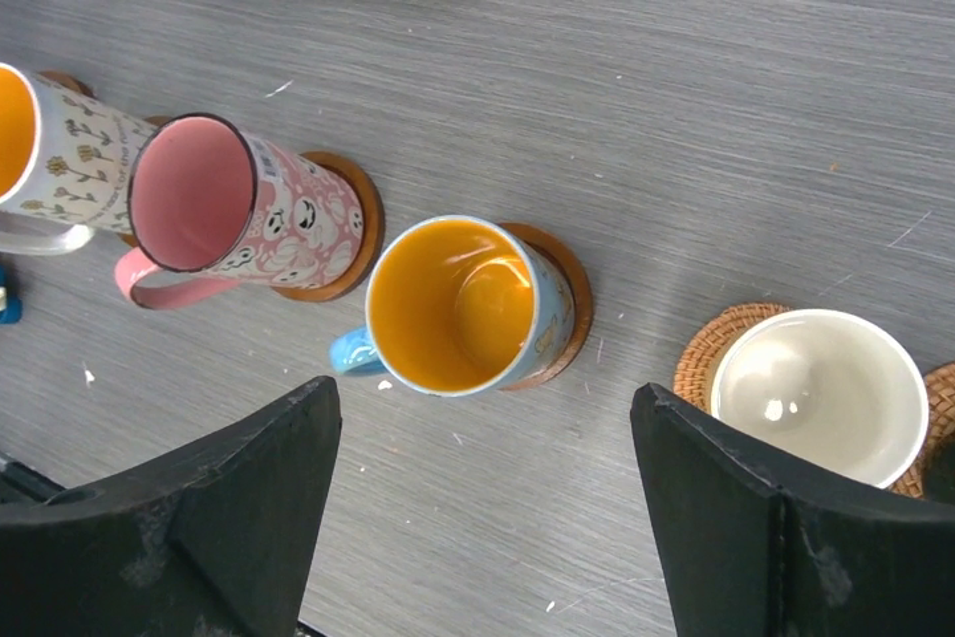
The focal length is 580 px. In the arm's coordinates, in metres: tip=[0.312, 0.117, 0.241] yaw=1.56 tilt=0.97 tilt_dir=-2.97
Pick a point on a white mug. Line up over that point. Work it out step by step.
White mug: pixel (40, 149)
Where the gripper would land: (584, 378)
Gap right in the image ≈ -0.300 m
Gap up in the image ≈ 0.137 m
Image right, in the arm's axes = (cos(yaw), sin(yaw)) = (cos(1.56), sin(1.56)) = (0.011, 1.000)
Image up, in the arm's axes = (-sin(yaw), cos(yaw)) = (-1.000, 0.011)
Move = gap right * image right + gap up * image up = -0.300 * (0.011, 1.000) + 0.137 * (-1.000, 0.011) = (-0.140, -0.298) m
New position = tip + move = (0.312, 0.117) + (-0.140, -0.298) = (0.172, -0.181) m
Distance to move = sqrt((-0.140)^2 + (-0.298)^2) = 0.329 m
Already lined up (within 0.02 m)? 0.329 >= 0.02, so no
